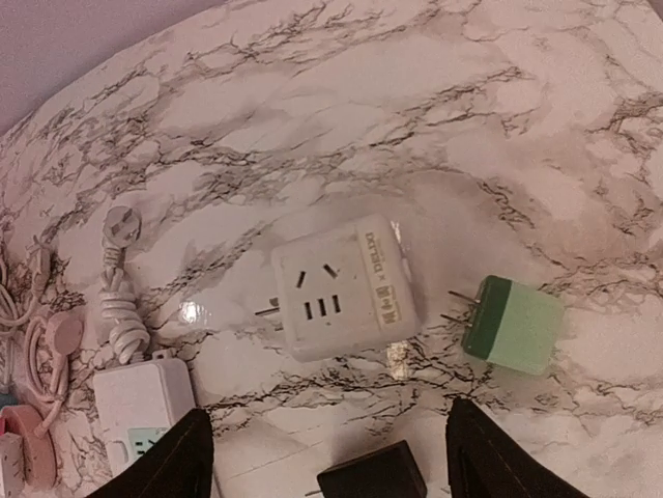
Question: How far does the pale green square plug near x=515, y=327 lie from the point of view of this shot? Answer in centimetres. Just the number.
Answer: 15.1

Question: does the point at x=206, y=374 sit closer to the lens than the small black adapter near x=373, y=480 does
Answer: Nope

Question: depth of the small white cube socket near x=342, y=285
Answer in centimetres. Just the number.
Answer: 15.0

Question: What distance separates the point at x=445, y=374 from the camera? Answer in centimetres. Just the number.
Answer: 18.0

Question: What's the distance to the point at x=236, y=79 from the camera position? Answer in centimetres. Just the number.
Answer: 28.0

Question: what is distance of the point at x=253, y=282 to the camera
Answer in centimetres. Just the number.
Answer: 22.8

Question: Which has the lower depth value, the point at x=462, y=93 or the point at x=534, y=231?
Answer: point at x=534, y=231

